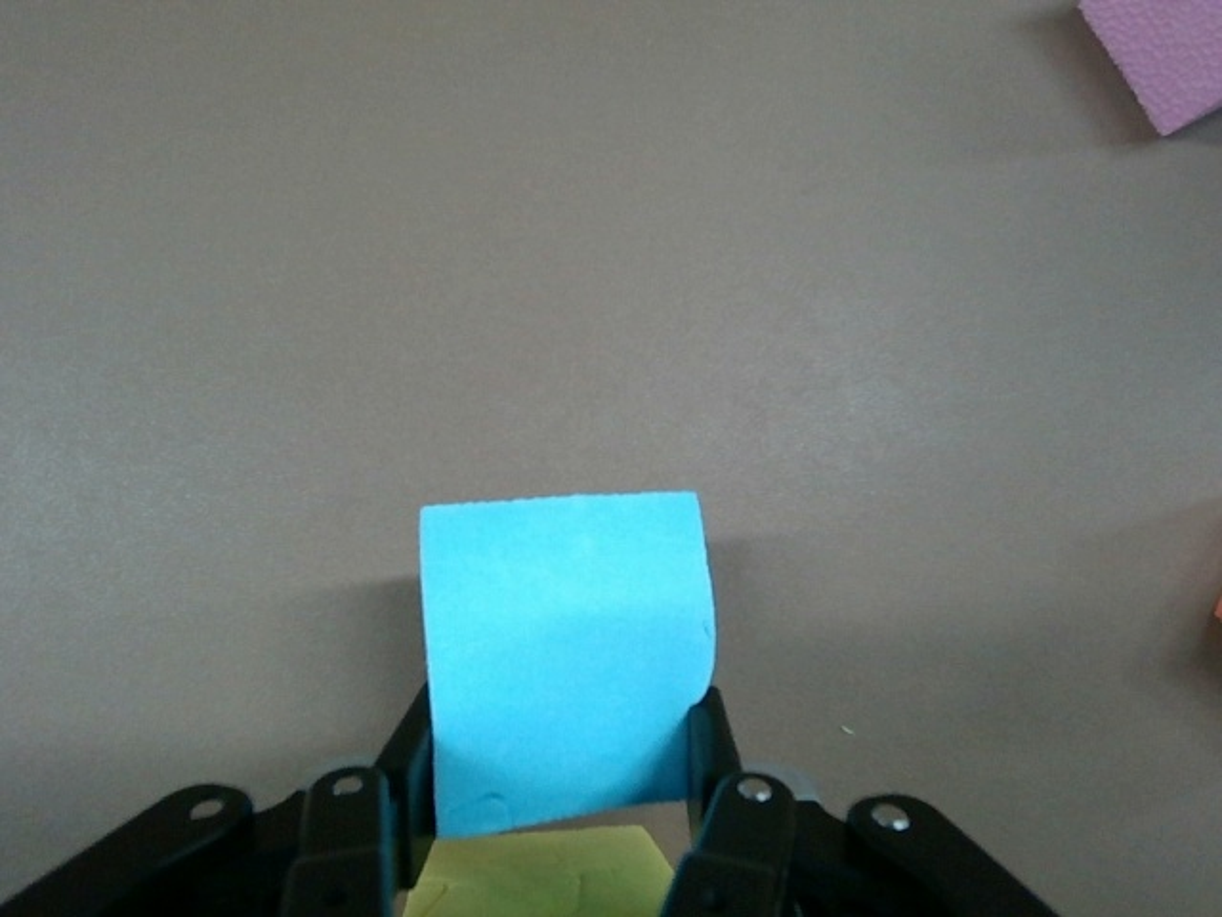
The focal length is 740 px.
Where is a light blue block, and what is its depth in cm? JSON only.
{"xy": [569, 631], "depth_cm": 13.8}
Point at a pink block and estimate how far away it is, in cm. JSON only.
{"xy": [1165, 42], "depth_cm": 25.4}
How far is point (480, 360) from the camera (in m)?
0.22
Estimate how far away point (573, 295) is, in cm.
22.5
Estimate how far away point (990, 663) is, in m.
0.23
